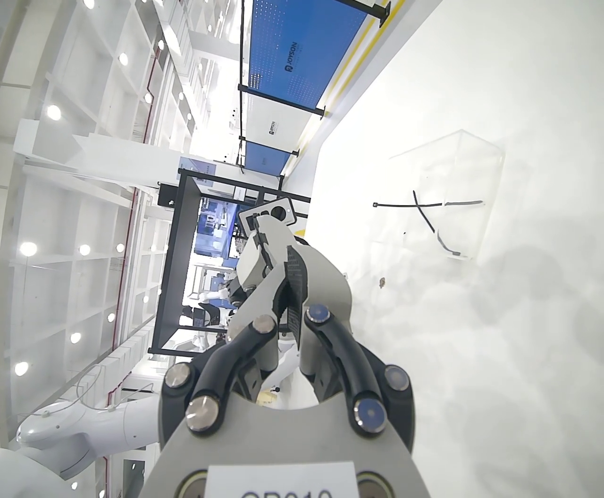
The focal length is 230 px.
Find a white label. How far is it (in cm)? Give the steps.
Location: (309, 479)
Endpoints: (207, 479), (356, 479)
Size in the image = 356 - 207 = 149 px
Physical size ≈ 3.7 cm
Depth = focal length × physical size / size in the image = 230 × 3.7 / 149 = 5.7 cm
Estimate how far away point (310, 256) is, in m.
0.11
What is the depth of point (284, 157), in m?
3.63
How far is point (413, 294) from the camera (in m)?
0.23
